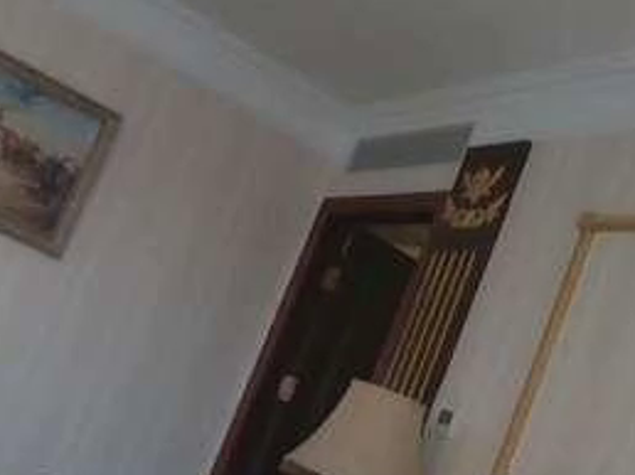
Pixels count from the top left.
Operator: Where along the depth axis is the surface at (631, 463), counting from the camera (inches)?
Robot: 93 in.
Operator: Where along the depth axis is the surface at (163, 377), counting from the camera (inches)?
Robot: 150 in.
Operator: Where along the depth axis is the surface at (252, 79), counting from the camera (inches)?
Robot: 156 in.
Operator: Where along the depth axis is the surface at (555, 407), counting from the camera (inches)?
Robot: 103 in.
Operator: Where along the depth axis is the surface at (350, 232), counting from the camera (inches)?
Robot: 160 in.
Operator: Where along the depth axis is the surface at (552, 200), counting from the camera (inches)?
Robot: 119 in.
